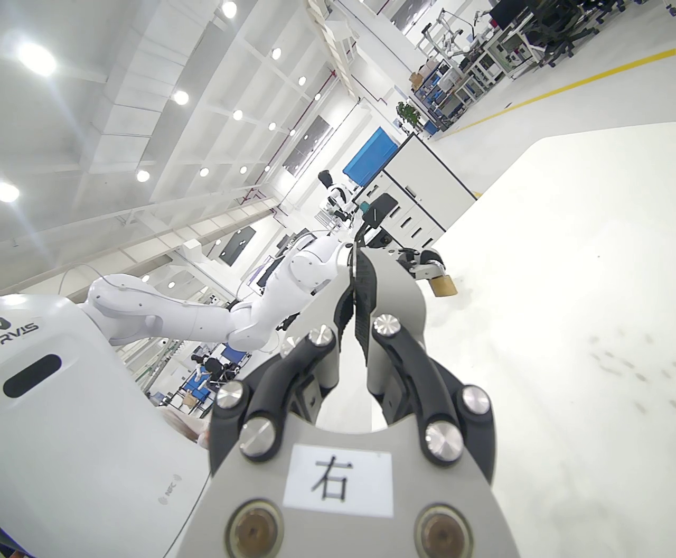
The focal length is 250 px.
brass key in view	NO
